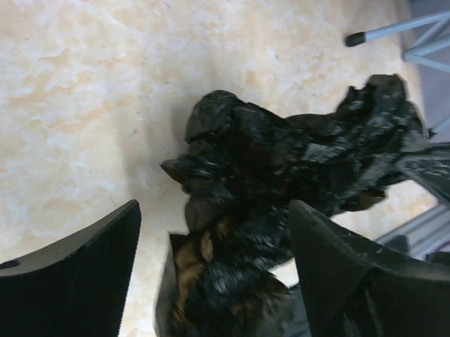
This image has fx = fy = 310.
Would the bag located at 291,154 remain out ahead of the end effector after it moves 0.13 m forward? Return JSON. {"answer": false}
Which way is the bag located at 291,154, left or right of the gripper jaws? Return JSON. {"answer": "right"}
